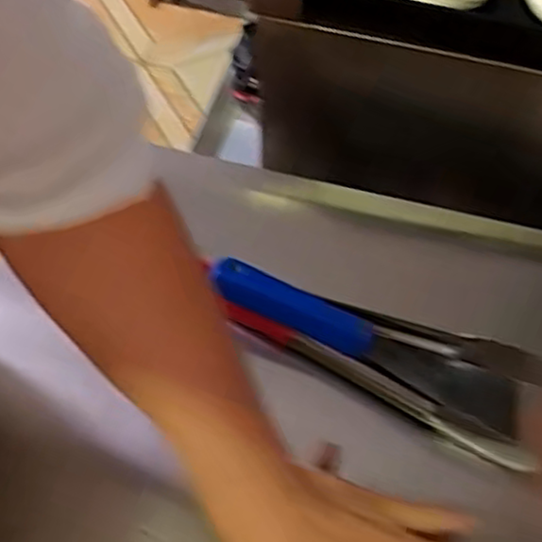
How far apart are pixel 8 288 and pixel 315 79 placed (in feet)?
1.112

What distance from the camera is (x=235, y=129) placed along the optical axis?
751mm

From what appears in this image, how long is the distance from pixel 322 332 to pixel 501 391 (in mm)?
138

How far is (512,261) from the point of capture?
2.170ft

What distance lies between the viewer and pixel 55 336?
66.7 centimetres

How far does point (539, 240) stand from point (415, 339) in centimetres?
22.1

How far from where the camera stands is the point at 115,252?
0.311m

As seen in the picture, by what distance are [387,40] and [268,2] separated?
0.310ft

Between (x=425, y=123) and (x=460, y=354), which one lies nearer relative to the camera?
(x=460, y=354)

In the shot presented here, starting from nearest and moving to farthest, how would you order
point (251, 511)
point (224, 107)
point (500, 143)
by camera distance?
point (251, 511), point (500, 143), point (224, 107)

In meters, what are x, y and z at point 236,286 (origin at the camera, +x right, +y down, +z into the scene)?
(-0.023, 0.010, 0.475)

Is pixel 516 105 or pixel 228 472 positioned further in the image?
pixel 516 105

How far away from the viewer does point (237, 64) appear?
0.735 meters

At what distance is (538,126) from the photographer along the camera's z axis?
0.535 m

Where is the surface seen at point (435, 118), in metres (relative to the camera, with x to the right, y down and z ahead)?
(0.138, -0.128, 0.568)

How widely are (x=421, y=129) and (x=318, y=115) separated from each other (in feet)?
0.308

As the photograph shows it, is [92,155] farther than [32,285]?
No

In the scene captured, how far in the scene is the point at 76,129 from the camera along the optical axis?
282 mm

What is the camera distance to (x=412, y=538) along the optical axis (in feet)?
1.304

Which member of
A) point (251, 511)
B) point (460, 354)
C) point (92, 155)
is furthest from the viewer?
point (460, 354)

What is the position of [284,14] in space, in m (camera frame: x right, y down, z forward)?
(0.010, -0.195, 0.515)

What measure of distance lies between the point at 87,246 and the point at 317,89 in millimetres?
338

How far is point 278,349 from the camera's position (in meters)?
0.512
